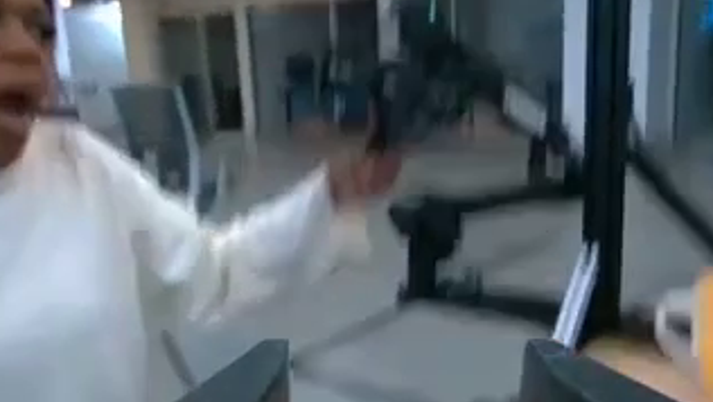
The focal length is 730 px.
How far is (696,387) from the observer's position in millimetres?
710

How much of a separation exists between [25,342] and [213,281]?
0.732ft

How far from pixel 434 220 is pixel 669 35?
446.4 centimetres

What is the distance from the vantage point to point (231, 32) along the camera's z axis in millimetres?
5214

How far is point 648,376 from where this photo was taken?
743mm

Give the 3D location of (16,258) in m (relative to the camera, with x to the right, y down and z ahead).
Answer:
(-0.334, 0.057, 0.702)

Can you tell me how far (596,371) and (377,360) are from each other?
2553 millimetres

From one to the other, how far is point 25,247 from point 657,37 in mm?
4898

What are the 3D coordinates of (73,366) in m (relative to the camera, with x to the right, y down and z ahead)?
(-0.291, 0.170, 0.729)

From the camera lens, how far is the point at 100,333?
0.749 metres

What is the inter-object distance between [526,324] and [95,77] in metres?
4.915

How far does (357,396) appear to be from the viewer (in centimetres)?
230.2

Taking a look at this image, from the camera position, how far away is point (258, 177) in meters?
4.785

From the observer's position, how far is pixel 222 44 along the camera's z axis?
522.4cm

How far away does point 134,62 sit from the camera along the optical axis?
5261 mm

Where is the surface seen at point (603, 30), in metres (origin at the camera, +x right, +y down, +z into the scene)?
(0.250, -0.172, 0.755)

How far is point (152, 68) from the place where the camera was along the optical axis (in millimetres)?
5276
